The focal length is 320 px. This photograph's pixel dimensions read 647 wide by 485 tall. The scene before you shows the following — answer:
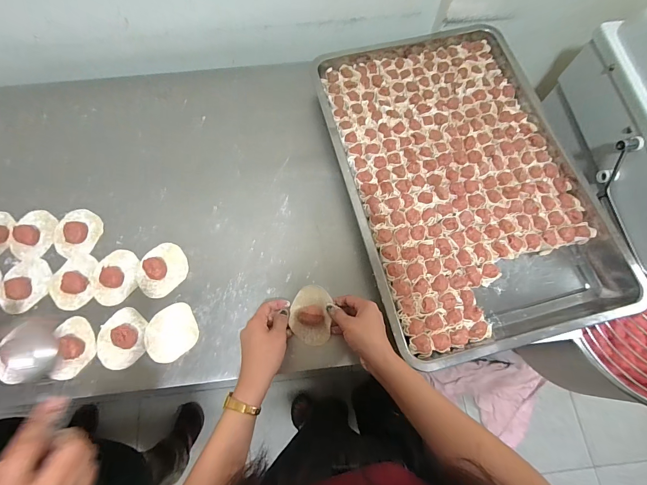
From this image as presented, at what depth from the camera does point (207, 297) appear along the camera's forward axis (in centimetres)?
51.9

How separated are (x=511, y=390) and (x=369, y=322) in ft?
3.527

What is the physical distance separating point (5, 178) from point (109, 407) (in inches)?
38.00

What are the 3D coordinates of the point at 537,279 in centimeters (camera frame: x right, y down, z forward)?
(35.1, 6.1, 52.9)

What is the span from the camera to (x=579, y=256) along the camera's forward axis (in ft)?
1.773

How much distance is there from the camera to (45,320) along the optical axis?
50.7cm

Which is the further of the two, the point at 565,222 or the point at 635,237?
the point at 635,237

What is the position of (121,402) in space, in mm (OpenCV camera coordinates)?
(-747, 590, 1192)

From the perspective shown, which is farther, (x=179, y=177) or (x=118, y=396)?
(x=118, y=396)

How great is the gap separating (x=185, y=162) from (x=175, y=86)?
178mm

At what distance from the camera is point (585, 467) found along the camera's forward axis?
3.720 ft

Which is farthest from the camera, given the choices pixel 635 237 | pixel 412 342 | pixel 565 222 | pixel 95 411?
pixel 95 411

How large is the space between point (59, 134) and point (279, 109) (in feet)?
1.403

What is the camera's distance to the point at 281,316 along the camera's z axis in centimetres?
47.5

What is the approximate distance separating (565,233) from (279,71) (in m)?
0.577

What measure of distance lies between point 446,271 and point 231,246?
0.354 meters

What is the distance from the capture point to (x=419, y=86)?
62.0cm

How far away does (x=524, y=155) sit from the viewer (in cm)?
56.8

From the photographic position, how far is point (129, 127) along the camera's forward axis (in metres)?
0.628

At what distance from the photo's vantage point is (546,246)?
1.700ft

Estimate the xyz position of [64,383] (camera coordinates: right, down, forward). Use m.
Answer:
(-0.380, 0.206, 0.472)

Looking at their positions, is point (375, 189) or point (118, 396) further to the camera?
point (118, 396)

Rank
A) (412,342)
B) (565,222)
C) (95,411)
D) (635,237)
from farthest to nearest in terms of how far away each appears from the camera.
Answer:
(95,411) > (635,237) > (565,222) > (412,342)
